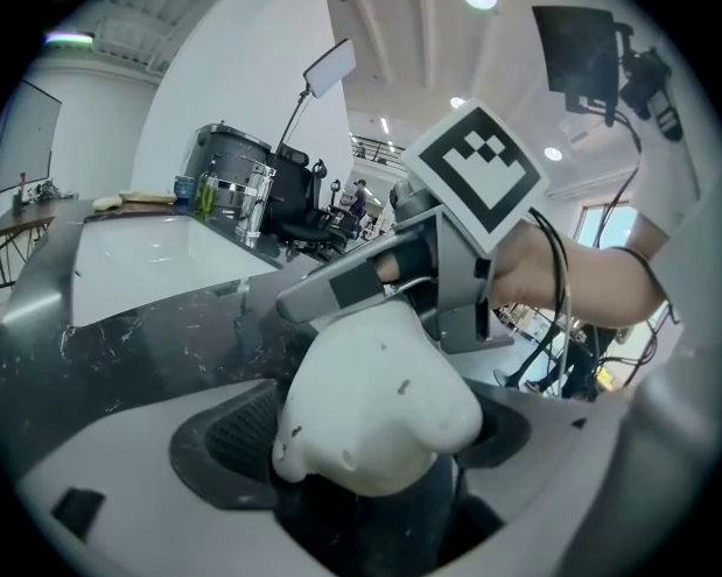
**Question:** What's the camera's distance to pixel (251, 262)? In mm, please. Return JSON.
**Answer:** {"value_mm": 319}

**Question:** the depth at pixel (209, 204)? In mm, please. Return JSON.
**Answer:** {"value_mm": 444}

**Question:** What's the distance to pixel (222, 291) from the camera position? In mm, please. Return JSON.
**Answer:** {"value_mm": 165}

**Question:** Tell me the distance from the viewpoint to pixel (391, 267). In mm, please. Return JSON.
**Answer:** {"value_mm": 119}

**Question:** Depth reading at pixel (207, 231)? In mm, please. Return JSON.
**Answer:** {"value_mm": 353}

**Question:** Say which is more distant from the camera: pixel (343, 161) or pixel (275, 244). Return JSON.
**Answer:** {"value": "pixel (343, 161)"}

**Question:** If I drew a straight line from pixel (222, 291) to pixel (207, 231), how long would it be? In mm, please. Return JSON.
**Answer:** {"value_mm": 340}

